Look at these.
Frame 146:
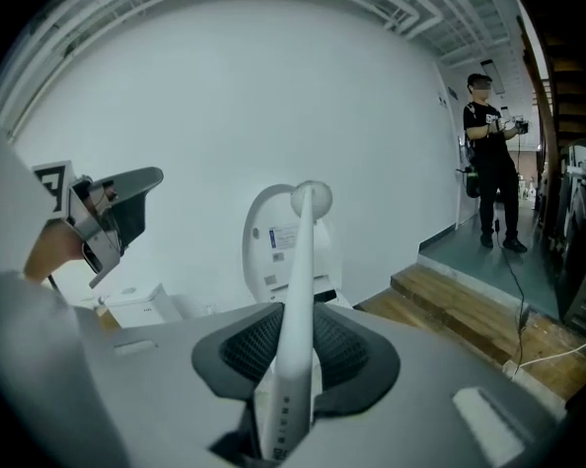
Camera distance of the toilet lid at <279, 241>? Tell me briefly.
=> It's about 64.7 cm away.
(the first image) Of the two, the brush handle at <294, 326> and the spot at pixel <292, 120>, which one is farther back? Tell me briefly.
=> The farther one is the spot at pixel <292, 120>.
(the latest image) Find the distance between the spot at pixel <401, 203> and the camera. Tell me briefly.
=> Maybe 88.0 cm.
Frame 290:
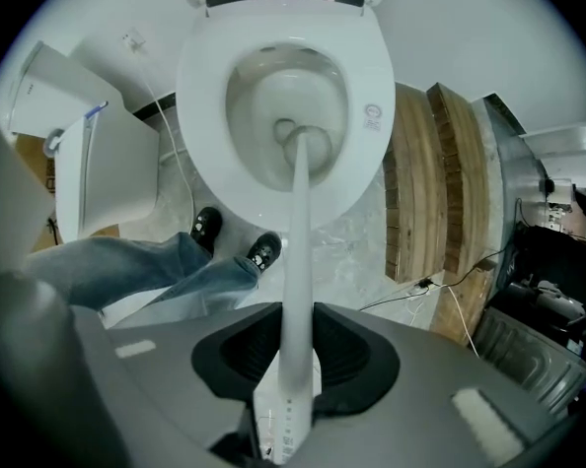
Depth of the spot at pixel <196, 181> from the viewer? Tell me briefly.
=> 58.8 cm, roughly.
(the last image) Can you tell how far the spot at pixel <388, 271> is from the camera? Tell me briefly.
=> Approximately 65.4 cm.
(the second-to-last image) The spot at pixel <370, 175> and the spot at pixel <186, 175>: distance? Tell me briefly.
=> roughly 95.6 cm
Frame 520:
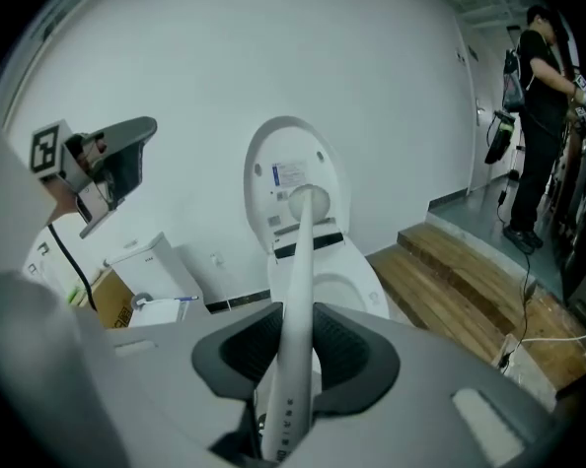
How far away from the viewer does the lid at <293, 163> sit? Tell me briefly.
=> I'd say 57.1 cm.
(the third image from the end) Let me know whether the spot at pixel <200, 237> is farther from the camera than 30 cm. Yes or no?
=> Yes.
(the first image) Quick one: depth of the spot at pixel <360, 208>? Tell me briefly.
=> About 80.2 cm from the camera.
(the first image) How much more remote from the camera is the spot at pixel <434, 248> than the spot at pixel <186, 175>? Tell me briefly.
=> Roughly 49.3 cm farther from the camera.
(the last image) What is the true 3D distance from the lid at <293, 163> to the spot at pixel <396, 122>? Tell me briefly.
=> About 68.9 cm apart.
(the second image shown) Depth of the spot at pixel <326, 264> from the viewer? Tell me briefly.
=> Its depth is about 66.0 cm.
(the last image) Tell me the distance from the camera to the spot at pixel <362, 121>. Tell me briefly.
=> The depth is 59.5 cm.
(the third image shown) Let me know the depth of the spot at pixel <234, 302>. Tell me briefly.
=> It's 93.9 cm away.
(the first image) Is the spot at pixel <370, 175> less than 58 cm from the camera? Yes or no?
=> No.
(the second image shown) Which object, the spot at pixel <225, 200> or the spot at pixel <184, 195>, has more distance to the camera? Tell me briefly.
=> The spot at pixel <184, 195> is more distant.
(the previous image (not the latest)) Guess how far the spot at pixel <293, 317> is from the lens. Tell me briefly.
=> Somewhere near 10.3 cm.
